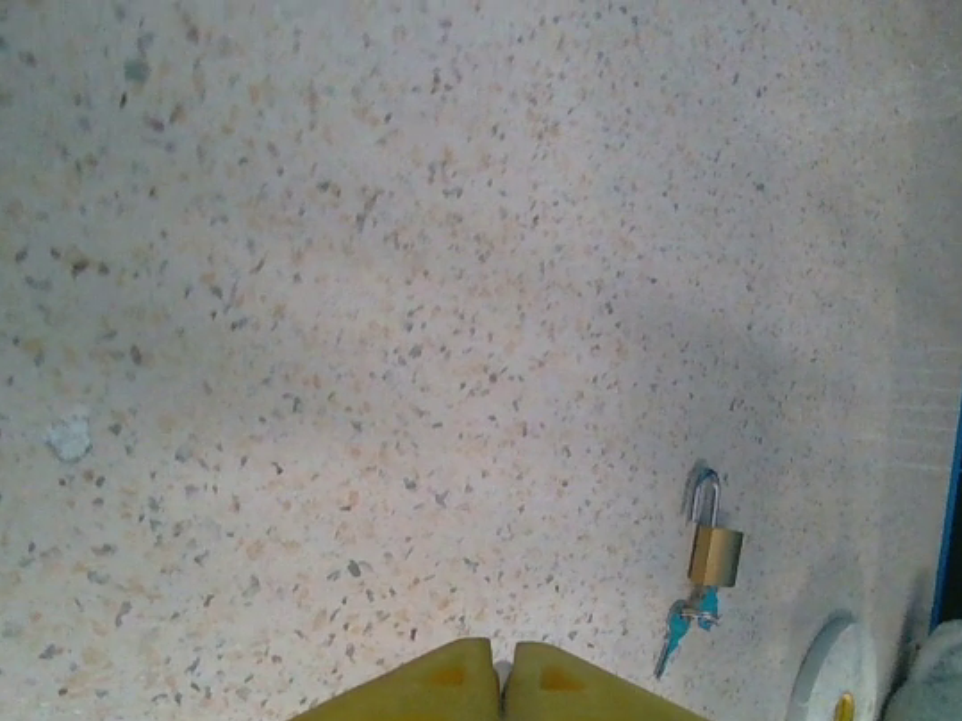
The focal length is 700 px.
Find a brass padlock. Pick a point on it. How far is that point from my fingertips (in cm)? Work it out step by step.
Where the fingertips would meet: pixel (502, 682), depth ≈ 9.3 cm
Brass padlock: pixel (716, 548), depth ≈ 28.9 cm
Ahead = object depth - fingertip depth = 28.9 - 9.3 = 19.6 cm
Right of the fingertips ≈ 9.2 cm
Down from the fingertips ≈ 1.6 cm
Total distance = √(ahead² + right² + down²) = √(19.6² + 9.2² + 1.6²) = 21.7 cm
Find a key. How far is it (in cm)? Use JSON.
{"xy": [677, 623], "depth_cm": 28.6}
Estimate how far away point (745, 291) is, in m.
0.303
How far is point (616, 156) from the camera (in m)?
0.234
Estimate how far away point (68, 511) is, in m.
0.131
